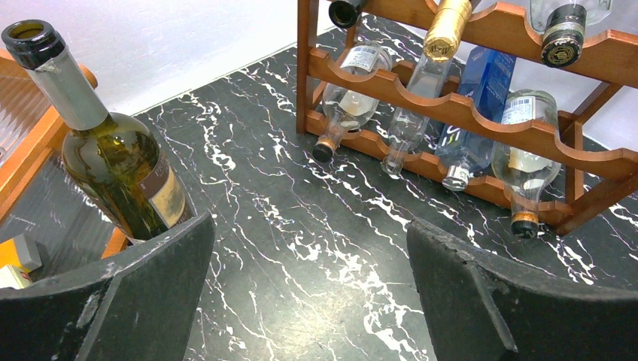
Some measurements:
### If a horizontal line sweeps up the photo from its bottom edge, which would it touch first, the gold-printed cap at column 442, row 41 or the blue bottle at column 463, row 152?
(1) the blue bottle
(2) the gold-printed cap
(1)

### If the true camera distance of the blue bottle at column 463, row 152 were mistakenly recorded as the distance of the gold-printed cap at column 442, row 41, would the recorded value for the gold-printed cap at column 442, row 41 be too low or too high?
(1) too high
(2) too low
(1)

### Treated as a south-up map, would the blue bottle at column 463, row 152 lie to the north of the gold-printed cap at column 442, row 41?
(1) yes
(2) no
(1)

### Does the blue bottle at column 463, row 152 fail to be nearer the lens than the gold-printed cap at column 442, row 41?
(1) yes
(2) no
(1)

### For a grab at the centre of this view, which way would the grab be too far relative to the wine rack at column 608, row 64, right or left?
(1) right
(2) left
(2)

